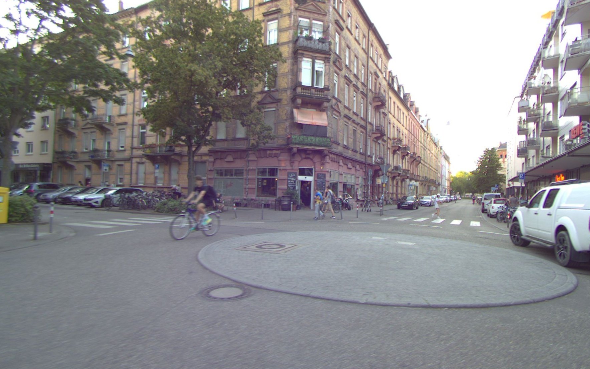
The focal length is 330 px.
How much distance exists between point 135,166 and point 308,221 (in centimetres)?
2476

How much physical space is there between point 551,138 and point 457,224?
60.2 ft

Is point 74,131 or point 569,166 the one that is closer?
point 569,166

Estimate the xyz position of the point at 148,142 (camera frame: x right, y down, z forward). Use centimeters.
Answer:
(-1332, -366, 3061)

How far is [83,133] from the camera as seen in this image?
124 ft

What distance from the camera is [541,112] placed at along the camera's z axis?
28.9 metres

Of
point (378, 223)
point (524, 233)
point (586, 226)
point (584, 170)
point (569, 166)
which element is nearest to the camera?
point (586, 226)

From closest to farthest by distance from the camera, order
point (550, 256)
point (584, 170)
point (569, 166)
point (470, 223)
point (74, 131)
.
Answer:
point (550, 256), point (470, 223), point (584, 170), point (569, 166), point (74, 131)

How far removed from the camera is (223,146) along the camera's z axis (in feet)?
90.2

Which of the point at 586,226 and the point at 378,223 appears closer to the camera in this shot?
the point at 586,226

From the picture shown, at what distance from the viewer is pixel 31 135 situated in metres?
43.2

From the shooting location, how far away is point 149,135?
106ft

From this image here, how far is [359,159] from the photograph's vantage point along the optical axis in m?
33.3

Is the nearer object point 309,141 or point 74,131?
point 309,141

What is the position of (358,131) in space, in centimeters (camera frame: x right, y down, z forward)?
(641, -517, 3298)

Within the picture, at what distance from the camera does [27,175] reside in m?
48.8

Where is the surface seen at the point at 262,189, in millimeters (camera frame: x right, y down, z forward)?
(-2567, 381, 26555)

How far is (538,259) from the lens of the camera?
678 centimetres

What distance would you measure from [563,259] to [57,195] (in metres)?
32.0

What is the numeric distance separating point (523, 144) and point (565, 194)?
1209 inches

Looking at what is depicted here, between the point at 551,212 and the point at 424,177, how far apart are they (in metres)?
67.5

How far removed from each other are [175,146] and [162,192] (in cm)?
630

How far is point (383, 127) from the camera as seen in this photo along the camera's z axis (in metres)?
42.1
